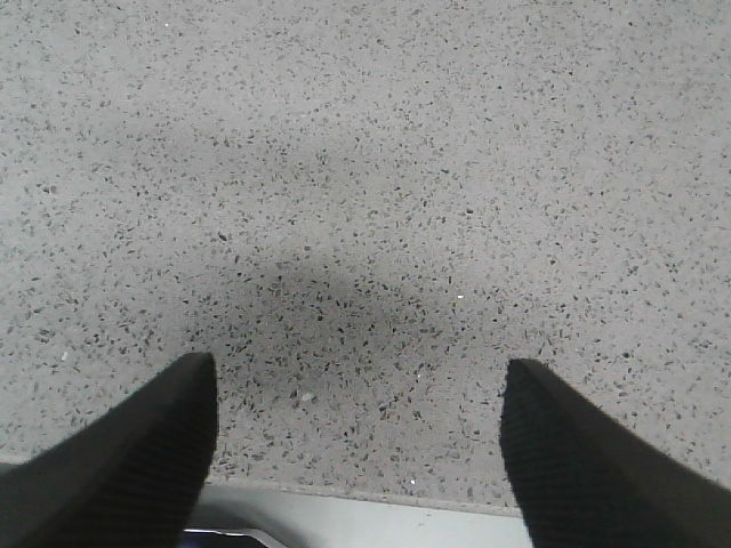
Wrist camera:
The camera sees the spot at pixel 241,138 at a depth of 28.0 cm.
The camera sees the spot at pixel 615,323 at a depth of 25.7 cm.
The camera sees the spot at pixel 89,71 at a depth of 28.8 cm.
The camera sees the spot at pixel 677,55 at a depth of 31.3 cm.
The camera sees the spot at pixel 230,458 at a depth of 22.8 cm.
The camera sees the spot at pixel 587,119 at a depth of 29.5 cm.
